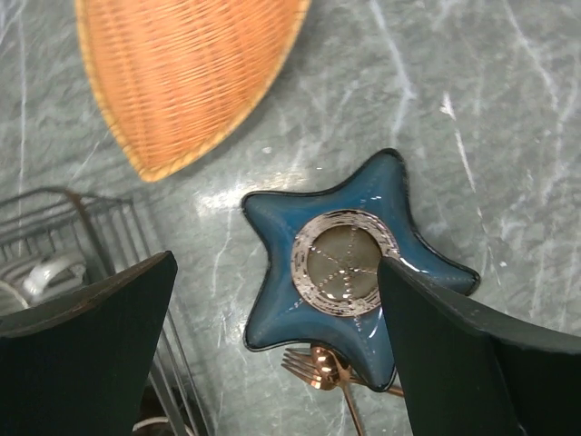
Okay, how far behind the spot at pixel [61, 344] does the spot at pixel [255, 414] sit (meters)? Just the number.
0.300
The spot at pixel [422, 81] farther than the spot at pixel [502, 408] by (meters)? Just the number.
0.272
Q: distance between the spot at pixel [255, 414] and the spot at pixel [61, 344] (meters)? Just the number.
0.351
